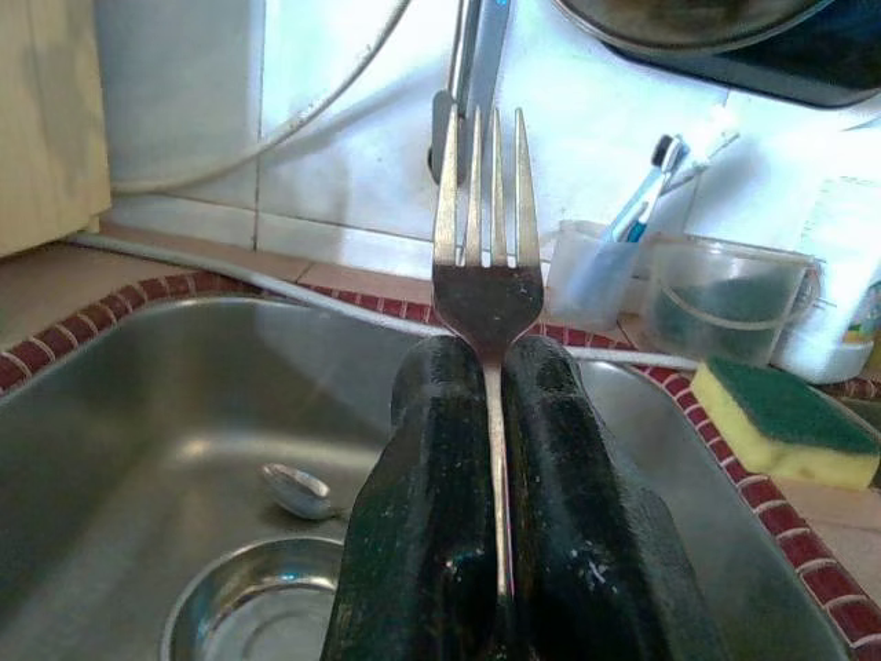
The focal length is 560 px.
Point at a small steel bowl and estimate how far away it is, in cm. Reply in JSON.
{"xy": [262, 602], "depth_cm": 37.7}
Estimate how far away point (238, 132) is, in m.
0.476
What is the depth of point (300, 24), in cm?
44.3
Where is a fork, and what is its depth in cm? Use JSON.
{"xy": [487, 303], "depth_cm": 11.5}
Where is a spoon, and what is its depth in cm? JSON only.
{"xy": [298, 489], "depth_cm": 45.1}
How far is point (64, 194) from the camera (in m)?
0.395
